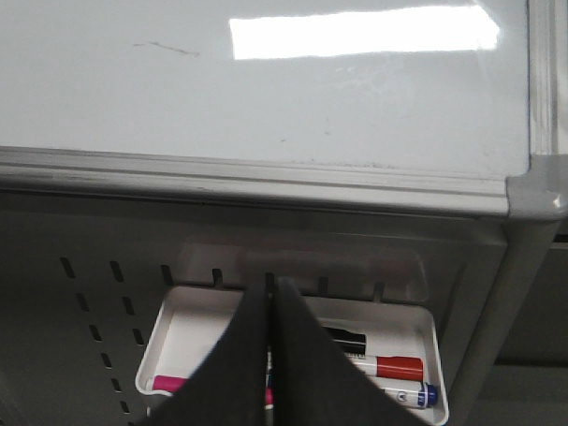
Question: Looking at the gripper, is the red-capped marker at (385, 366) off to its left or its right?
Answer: right

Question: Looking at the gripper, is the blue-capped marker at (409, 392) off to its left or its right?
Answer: right

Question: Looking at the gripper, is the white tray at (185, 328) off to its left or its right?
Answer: left

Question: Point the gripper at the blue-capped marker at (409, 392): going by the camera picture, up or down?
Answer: down

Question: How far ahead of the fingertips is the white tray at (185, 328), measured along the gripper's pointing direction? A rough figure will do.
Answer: 192 millimetres

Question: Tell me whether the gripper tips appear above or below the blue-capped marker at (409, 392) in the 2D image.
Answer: above

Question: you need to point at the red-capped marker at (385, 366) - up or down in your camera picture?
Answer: down

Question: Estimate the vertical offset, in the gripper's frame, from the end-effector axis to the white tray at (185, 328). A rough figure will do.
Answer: 148 millimetres down

